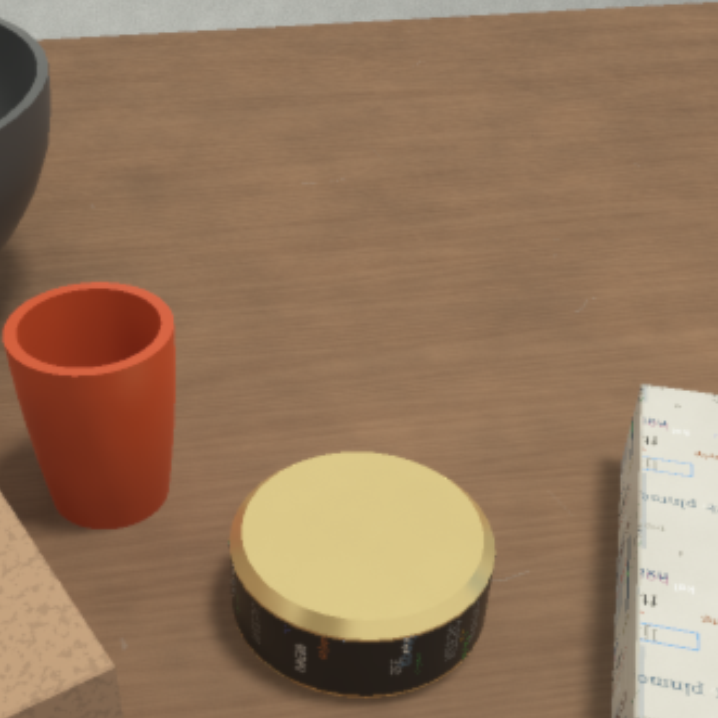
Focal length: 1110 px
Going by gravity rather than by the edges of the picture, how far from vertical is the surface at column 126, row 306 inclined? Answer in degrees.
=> 2
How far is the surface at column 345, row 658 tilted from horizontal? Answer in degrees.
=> 90
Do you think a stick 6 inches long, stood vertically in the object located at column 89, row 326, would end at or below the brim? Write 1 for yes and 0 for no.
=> 0
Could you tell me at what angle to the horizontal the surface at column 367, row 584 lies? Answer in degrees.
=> 0
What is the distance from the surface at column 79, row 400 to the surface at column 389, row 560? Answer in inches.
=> 4
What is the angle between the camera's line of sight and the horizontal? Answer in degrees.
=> 35
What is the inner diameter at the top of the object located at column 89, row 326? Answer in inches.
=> 2
